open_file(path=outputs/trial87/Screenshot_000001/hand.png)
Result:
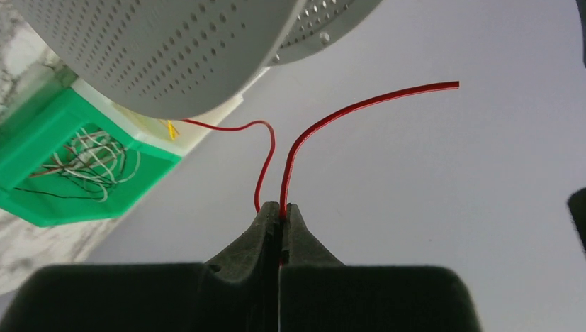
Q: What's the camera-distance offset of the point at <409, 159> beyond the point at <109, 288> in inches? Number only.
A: 24.1
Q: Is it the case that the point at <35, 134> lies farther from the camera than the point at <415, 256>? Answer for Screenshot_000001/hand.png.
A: no
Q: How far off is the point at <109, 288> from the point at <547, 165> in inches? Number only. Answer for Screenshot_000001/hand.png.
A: 30.8
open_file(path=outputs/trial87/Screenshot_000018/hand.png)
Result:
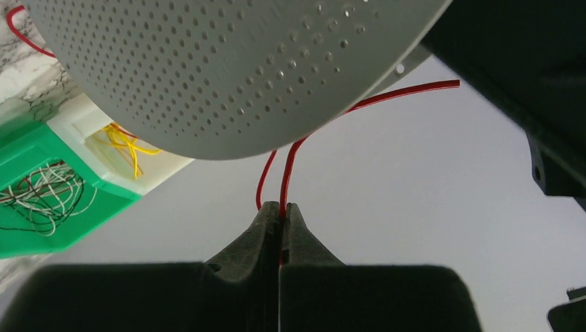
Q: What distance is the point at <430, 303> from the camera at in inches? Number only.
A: 1.2
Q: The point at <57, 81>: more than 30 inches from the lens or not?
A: no
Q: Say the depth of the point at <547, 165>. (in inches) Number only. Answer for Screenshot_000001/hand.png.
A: 23.9
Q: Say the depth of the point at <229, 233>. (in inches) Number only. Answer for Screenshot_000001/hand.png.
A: 26.8
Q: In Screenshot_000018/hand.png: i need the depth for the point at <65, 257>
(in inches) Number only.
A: 25.4
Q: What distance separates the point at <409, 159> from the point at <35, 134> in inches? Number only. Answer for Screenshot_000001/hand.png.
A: 23.7
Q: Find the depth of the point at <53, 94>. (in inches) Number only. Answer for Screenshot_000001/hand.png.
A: 10.6
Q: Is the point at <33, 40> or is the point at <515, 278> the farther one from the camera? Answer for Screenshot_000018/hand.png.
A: point at <515, 278>
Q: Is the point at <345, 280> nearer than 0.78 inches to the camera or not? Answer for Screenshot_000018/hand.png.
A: no
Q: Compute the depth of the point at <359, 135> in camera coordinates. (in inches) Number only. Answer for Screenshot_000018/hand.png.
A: 28.4
